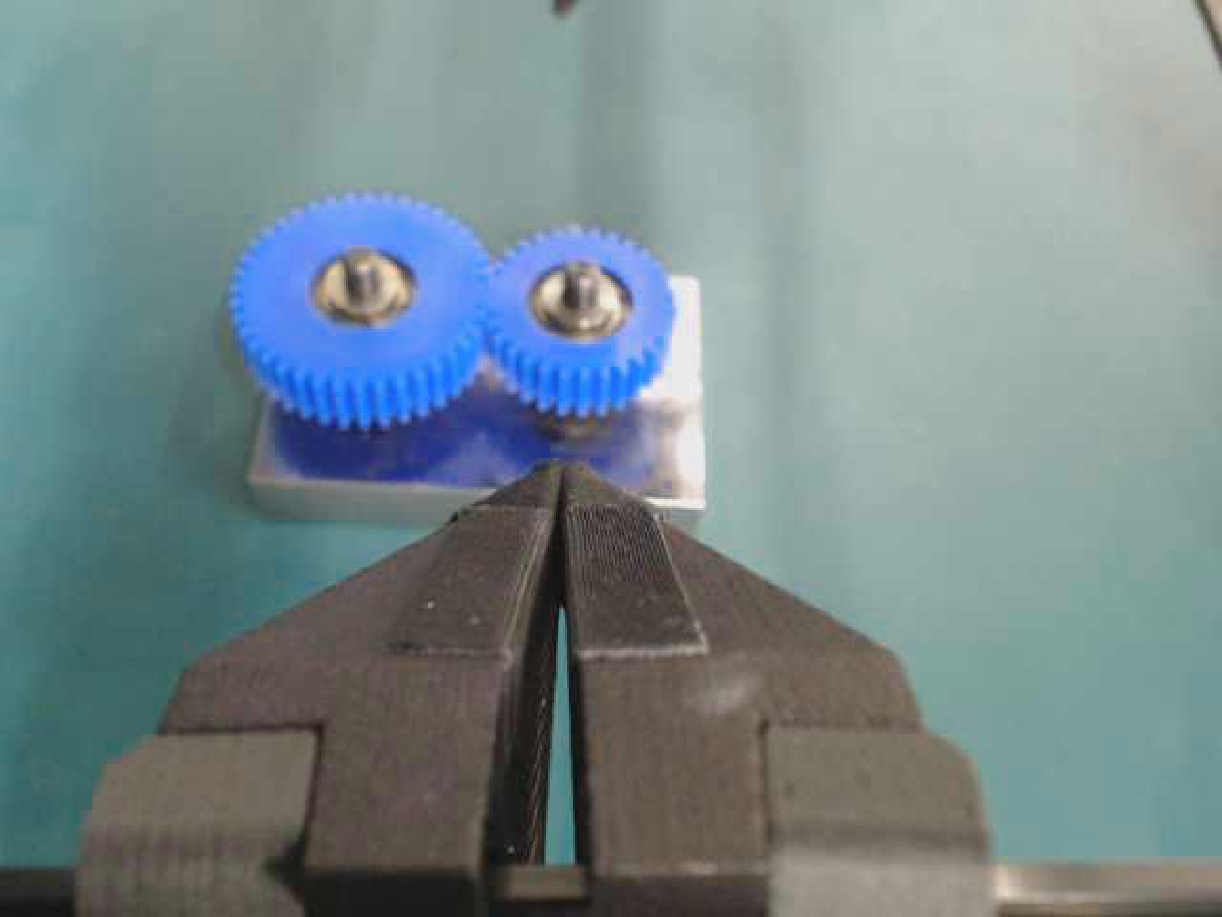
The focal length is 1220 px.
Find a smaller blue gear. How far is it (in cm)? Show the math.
Pixel: (566, 367)
Edges: (487, 314), (672, 331)
Size in the image = sqrt((672 - 487)^2 + (331 - 314)^2) = 186 px
True size ≈ 5.8 cm
Depth = focal length * true size / size in the image = 1220 * 5.8 / 186 = 38.0 cm
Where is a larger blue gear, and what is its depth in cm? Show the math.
Pixel: (337, 373)
Edges: (231, 312), (482, 312)
Size in the image = 482 - 231 = 251 px
True size ≈ 7.7 cm
Depth = focal length * true size / size in the image = 1220 * 7.7 / 251 = 37.4 cm
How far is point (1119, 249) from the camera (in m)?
0.499
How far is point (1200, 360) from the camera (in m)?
0.467
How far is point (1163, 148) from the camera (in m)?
0.535
